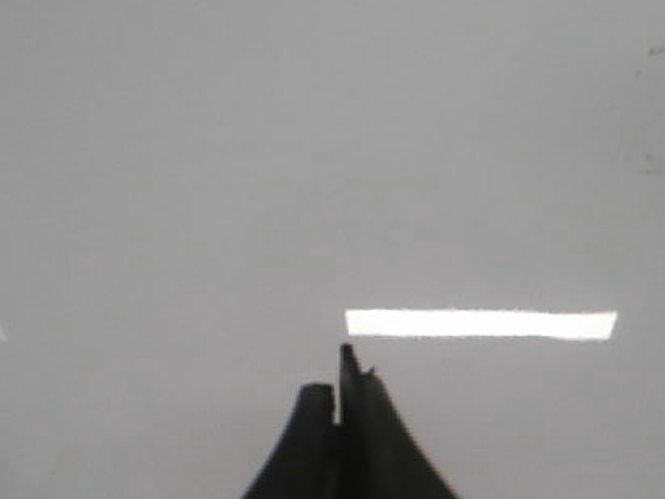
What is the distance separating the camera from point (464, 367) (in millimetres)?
371

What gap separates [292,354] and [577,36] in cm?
20.9

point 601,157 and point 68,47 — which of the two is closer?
point 601,157

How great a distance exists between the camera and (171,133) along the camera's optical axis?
1.337 ft

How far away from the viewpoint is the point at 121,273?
0.398 metres

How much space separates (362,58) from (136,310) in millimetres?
170

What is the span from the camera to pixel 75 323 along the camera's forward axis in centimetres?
39.7

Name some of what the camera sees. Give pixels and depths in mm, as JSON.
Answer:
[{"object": "board", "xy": [63, 97], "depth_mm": 417}]

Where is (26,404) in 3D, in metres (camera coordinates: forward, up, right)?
(0.394, -0.076, -0.150)

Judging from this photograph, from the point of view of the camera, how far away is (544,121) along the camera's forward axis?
387 millimetres

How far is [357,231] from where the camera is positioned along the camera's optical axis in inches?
15.27

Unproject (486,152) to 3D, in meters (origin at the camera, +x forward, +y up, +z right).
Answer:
(0.387, 0.047, 0.075)

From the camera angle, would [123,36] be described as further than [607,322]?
Yes

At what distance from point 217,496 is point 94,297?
114mm

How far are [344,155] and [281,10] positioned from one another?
8.5cm

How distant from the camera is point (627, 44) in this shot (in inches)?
15.27

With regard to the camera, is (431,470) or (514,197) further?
(514,197)

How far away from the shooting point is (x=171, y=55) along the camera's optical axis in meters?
0.413
